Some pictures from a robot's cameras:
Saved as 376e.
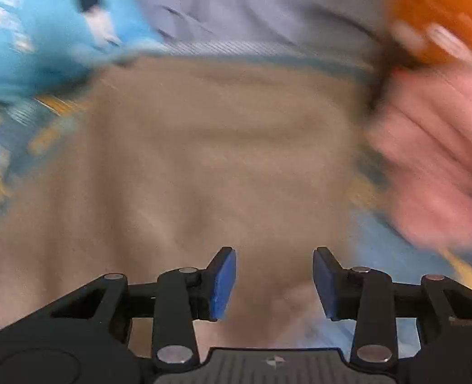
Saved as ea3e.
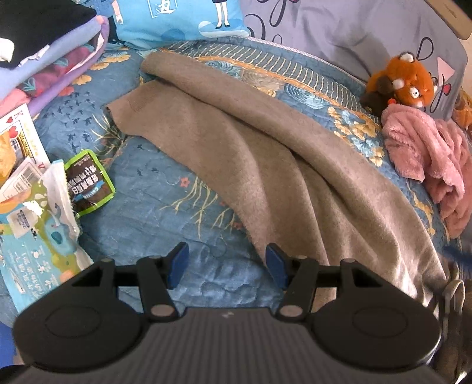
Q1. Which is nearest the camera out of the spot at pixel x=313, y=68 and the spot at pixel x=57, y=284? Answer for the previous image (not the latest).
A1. The spot at pixel x=57, y=284

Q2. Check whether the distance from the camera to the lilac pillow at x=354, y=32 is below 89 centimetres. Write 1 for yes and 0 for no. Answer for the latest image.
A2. 1

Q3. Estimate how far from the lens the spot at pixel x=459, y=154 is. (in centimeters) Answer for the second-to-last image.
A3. 25.2 centimetres

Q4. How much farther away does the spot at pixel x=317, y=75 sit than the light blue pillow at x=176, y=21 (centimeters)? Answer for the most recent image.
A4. 12.1 centimetres

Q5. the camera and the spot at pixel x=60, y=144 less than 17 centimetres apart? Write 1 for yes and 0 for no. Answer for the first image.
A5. 0

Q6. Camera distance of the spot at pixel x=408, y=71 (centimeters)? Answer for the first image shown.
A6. 34.7 centimetres

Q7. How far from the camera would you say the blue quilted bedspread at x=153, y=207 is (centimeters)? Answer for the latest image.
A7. 22.4 centimetres

